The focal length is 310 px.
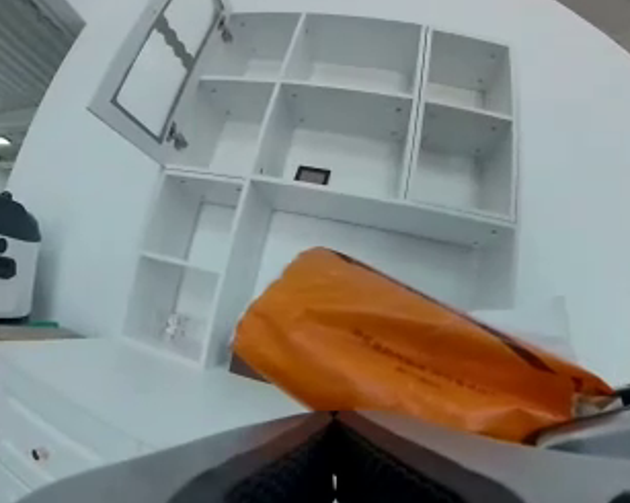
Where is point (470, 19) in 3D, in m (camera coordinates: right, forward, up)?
(0.653, 1.059, 0.997)

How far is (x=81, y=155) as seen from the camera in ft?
4.099

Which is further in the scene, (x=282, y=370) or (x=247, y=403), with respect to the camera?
(x=247, y=403)

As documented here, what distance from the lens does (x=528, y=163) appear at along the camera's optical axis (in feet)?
3.035

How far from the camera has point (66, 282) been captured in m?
1.127

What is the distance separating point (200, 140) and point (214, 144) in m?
0.094

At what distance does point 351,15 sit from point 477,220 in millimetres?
764

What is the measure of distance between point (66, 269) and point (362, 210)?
124.8cm

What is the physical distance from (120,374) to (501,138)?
1.133 metres

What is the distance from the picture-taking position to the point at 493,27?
1041 millimetres

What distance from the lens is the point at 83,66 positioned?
4.558 feet

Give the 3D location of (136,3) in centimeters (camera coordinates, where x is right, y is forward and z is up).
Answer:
(-106.0, 141.5, 146.9)

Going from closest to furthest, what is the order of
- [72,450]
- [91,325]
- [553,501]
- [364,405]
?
[553,501], [364,405], [72,450], [91,325]

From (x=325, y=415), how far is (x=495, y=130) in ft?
3.149

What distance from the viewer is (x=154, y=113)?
0.751 meters

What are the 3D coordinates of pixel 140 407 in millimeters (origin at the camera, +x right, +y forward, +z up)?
(-285, 434, -251)

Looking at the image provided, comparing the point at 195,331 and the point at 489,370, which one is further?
the point at 195,331

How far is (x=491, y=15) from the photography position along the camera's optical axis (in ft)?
3.460

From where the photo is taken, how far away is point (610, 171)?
87.8 cm

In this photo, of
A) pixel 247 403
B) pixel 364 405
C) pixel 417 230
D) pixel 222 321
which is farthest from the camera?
pixel 417 230

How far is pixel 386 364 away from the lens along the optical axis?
0.370 feet

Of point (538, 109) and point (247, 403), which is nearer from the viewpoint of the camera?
point (247, 403)

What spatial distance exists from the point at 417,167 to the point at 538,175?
1.424ft
